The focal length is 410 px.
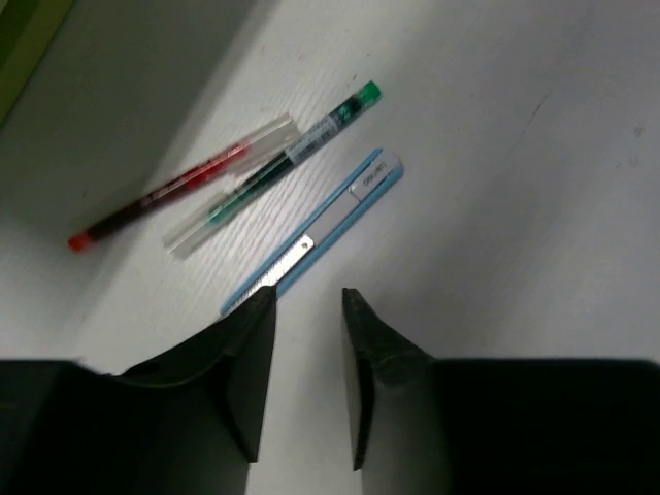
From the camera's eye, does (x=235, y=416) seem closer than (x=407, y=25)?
Yes

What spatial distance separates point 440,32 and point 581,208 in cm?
11.9

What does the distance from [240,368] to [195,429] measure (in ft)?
0.096

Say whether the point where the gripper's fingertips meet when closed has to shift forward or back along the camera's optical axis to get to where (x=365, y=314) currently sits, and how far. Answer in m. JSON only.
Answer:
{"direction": "back", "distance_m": 0.037}

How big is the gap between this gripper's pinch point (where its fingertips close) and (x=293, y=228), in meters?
0.077

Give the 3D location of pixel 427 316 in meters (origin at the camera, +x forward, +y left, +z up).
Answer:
(0.216, -0.056, -0.035)

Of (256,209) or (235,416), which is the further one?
(256,209)

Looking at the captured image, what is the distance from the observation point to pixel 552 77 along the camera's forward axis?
210 millimetres

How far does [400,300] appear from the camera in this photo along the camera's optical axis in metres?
0.217

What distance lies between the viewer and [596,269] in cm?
21.0

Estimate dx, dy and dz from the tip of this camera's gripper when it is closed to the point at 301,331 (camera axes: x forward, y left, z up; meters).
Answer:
(0.072, 0.006, -0.027)

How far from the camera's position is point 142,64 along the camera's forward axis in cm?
22.4

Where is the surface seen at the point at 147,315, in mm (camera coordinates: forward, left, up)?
(227, 98, -36)

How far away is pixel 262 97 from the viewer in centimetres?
22.0

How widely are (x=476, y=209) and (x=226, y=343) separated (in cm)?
16.6

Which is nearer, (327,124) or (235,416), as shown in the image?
(235,416)

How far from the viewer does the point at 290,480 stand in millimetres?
223

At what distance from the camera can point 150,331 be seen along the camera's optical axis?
227 mm

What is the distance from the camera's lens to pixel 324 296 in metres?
0.220

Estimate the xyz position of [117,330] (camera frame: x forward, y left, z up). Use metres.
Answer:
(0.228, 0.116, -0.045)

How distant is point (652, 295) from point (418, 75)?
16.8cm

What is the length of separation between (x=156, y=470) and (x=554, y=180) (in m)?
0.224

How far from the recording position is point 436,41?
8.39 inches

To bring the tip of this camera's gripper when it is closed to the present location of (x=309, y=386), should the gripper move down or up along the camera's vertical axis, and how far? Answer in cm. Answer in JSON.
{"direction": "down", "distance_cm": 5.7}

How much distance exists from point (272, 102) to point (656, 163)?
20.3cm
